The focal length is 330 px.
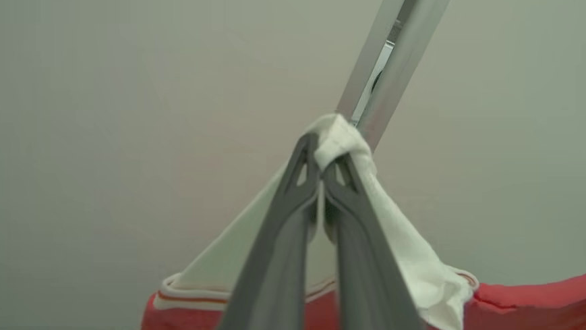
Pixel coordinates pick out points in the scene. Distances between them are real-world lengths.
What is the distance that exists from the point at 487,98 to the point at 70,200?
1.920 ft

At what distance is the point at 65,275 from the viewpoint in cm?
44.7

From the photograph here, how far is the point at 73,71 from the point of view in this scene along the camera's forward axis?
33.6cm

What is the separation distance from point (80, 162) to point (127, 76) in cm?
11.6

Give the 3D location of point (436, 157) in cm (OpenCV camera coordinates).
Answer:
(22.6, -1.2, 50.6)

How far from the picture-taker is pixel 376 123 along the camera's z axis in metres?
0.45

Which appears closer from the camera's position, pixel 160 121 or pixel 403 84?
pixel 160 121

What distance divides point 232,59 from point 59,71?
0.578 ft

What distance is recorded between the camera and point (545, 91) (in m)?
0.51

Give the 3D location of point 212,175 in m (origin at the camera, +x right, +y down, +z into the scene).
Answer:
(-0.103, 0.013, 0.432)

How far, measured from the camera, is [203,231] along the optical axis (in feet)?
1.54

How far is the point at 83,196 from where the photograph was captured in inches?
15.86

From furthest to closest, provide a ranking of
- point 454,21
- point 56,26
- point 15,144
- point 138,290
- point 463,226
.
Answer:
point 463,226 > point 138,290 > point 454,21 > point 15,144 > point 56,26

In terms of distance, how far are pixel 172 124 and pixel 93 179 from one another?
0.11 m

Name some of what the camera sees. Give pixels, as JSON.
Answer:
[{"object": "garment", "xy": [525, 319]}]

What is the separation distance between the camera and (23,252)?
0.42 meters

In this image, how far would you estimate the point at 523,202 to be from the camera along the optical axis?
61.8cm

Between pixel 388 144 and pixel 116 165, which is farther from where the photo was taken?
pixel 388 144
